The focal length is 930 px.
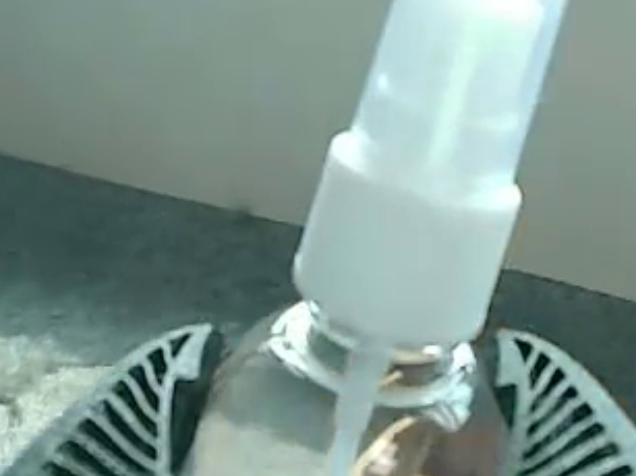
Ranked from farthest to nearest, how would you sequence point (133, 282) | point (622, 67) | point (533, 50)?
point (133, 282), point (622, 67), point (533, 50)

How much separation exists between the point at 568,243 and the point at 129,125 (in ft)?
0.859

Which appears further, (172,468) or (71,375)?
(71,375)

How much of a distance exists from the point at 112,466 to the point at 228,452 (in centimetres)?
1.9

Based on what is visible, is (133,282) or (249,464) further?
(133,282)

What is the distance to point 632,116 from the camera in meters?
0.434

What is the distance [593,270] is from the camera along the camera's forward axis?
487 mm

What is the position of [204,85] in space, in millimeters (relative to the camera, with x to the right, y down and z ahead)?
(-63, -85, 519)

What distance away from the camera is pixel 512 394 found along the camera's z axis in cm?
11.3

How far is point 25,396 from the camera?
16.95 inches

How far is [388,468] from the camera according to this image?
0.111 m

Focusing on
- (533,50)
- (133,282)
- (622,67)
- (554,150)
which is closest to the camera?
(533,50)

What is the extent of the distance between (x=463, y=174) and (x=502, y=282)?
0.406m

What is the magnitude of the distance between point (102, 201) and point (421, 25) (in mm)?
483

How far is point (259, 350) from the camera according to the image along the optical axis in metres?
0.117

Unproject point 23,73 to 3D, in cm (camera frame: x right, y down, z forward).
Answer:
(-17.4, -9.8, 56.5)

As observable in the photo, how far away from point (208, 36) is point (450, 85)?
0.421 meters

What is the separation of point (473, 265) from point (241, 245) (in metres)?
0.425

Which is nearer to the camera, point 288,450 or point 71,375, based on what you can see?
point 288,450

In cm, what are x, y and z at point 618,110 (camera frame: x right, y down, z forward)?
(14.4, -6.1, 43.5)

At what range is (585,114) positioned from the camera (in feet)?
1.452

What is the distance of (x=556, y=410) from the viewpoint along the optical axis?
0.345 feet

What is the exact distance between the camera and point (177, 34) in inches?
20.01
